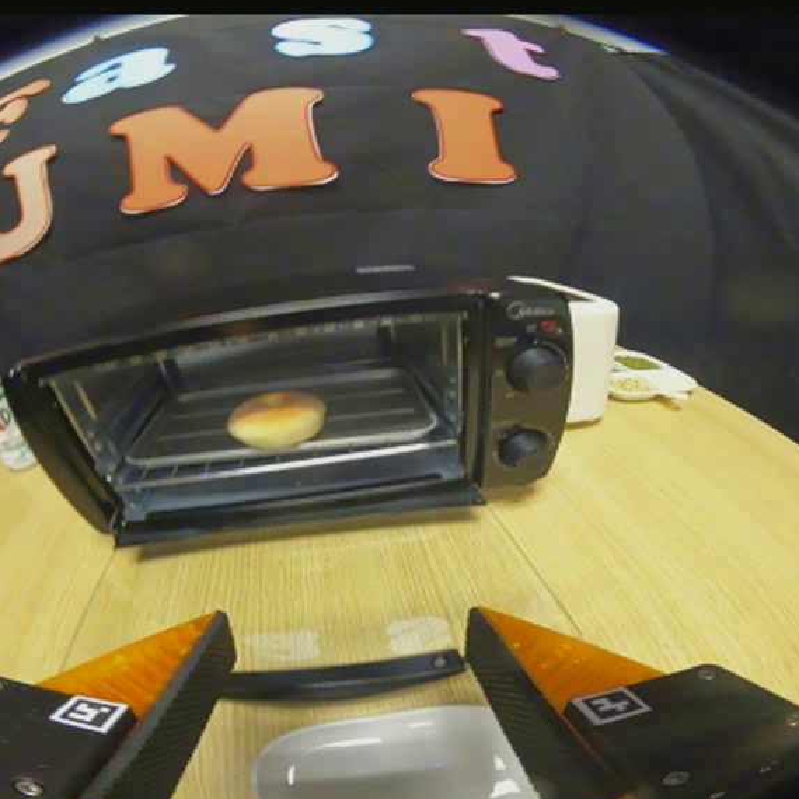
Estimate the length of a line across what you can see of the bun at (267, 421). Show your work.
Physical size ≈ 7.1 cm
Edges: (227, 421), (324, 421)
Size in the image = 324 - 227 = 97 px
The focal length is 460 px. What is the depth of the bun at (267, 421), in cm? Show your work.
Distance = focal length * physical size / size in the image = 460 * 7.1 / 97 = 33.7 cm
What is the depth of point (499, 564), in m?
0.310
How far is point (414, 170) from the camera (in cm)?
61.6
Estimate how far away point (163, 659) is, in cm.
11.2
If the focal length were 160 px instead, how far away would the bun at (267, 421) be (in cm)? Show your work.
Distance = focal length * physical size / size in the image = 160 * 7.1 / 97 = 11.7 cm
